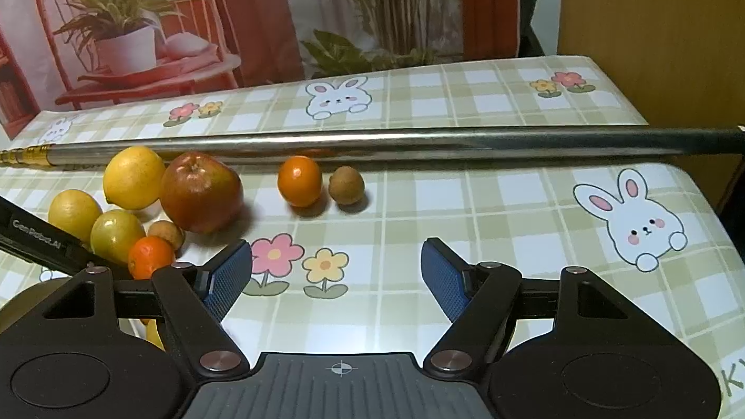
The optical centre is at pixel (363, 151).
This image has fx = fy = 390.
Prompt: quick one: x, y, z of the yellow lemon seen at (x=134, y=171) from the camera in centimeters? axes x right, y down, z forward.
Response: -18.0, 1.6, 31.3

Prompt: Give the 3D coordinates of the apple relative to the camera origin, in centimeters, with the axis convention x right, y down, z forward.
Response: -10.0, 3.1, 27.4

